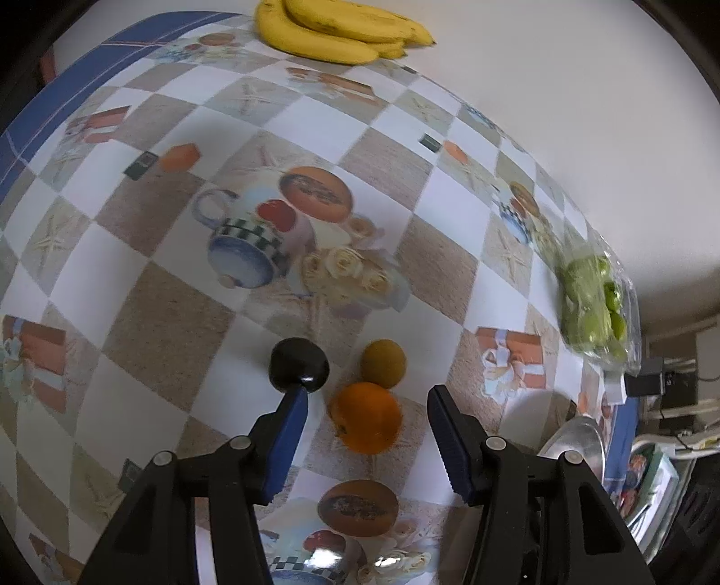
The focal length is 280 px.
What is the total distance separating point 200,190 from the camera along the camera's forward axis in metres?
0.137

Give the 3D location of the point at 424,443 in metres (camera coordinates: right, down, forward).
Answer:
(0.038, 0.080, 0.159)

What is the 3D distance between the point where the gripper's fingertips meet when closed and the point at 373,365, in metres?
0.013

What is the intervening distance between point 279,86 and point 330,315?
0.211 meters

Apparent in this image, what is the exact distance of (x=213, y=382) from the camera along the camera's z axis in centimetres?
12.4

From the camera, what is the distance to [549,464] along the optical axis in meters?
0.065

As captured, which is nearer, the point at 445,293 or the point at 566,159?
the point at 445,293

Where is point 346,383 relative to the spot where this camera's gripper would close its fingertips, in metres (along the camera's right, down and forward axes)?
(-0.010, 0.002, 0.019)

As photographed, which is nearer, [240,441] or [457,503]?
[240,441]

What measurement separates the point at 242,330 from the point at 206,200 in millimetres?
84

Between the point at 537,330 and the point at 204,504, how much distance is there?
0.929ft

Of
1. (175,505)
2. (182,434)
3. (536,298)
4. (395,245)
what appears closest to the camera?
(175,505)

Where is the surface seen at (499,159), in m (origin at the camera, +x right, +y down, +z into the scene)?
(0.157, -0.185, 0.258)

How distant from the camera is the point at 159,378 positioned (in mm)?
113

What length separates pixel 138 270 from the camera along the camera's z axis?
0.117 meters

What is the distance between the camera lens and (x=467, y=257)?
200mm

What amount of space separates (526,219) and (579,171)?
0.626 ft

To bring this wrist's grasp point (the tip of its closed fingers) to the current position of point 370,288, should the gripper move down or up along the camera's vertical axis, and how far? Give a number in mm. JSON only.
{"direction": "up", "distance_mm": 52}

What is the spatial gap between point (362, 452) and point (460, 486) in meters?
0.064

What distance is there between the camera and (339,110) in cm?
18.8

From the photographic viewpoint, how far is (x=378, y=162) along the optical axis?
188 mm

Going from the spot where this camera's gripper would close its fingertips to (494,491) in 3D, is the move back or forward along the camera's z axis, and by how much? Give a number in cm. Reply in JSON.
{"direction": "back", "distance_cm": 7.6}

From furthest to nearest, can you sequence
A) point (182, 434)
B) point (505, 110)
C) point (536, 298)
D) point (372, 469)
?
point (505, 110) > point (536, 298) > point (372, 469) > point (182, 434)

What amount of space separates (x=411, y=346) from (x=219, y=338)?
0.111m

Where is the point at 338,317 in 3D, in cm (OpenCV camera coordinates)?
(-1.5, 0.0, 15.5)

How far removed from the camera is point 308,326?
148mm

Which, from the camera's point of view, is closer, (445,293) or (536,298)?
(445,293)
